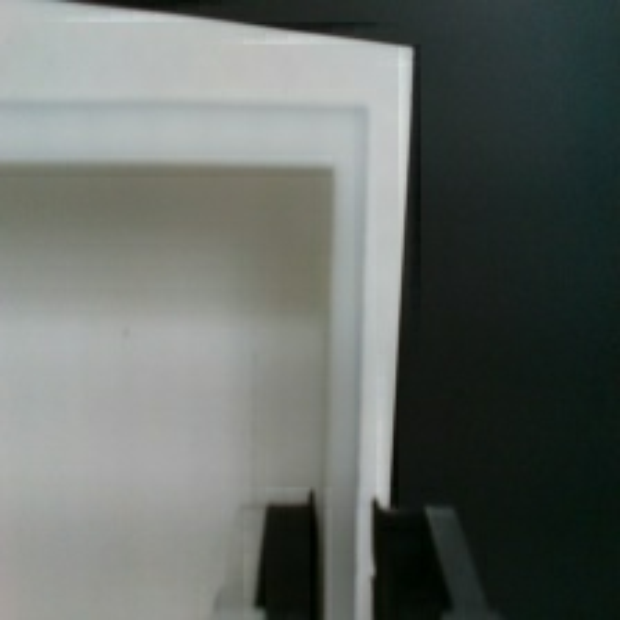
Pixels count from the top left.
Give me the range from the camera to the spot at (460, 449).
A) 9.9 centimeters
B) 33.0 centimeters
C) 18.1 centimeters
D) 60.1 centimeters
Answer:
C
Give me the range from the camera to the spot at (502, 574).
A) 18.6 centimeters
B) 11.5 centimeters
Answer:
A
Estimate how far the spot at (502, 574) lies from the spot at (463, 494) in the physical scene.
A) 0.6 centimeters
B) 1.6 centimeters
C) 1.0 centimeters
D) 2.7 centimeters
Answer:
D
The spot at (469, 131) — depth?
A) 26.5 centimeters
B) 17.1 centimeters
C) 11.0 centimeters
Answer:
B
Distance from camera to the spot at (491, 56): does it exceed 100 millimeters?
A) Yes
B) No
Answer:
A
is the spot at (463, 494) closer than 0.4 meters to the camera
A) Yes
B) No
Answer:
A
